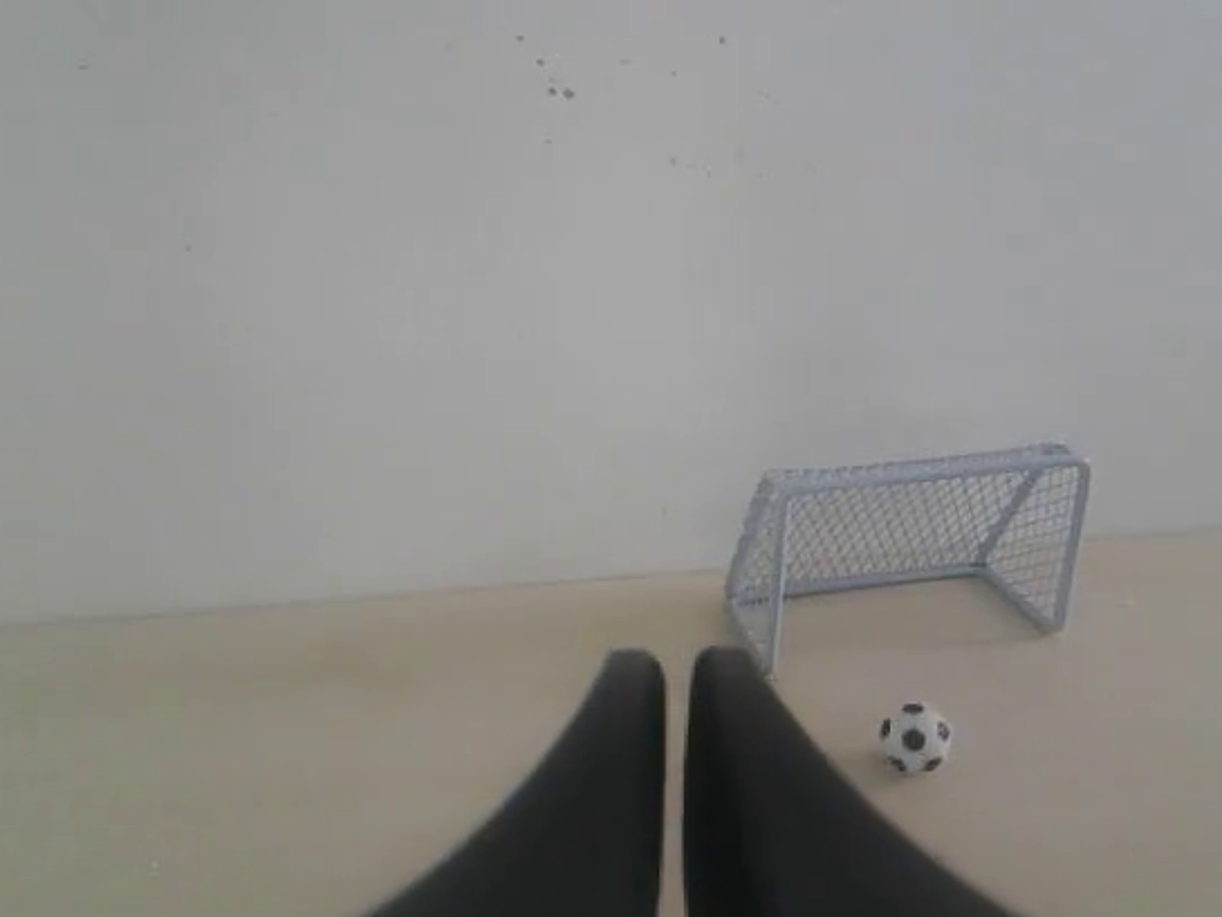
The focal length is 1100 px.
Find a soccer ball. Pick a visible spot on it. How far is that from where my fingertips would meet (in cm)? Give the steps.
Where the fingertips would meet: pixel (694, 782), depth ~ 12.0 cm
Soccer ball: pixel (915, 738), depth ~ 57.2 cm
Forward = object depth - fingertip depth = 57.2 - 12.0 = 45.2 cm
Right of the fingertips ~ 12.0 cm
Down from the fingertips ~ 9.7 cm
Distance = sqrt(forward**2 + right**2 + down**2) = sqrt(45.2**2 + 12.0**2 + 9.7**2) = 47.8 cm
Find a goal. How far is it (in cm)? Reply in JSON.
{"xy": [994, 516], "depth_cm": 75.4}
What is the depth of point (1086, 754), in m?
0.582
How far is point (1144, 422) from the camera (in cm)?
78.3
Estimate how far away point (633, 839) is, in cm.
7.7
